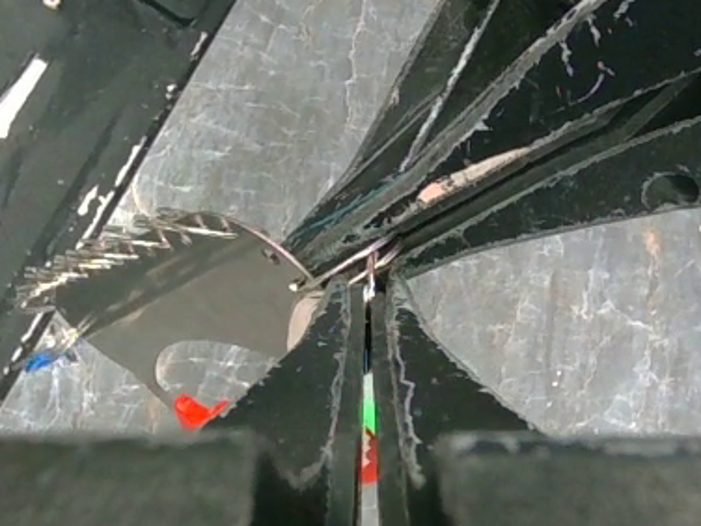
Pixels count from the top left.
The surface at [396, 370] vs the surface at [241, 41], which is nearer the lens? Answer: It looks like the surface at [396, 370] is nearer.
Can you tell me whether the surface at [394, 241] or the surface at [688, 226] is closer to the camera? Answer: Should be the surface at [394, 241].
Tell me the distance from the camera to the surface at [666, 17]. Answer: Around 113 mm.
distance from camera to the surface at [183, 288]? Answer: I'd say 190 mm.
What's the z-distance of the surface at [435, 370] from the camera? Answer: It's about 97 mm away.
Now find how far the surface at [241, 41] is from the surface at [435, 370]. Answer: Approximately 382 mm.
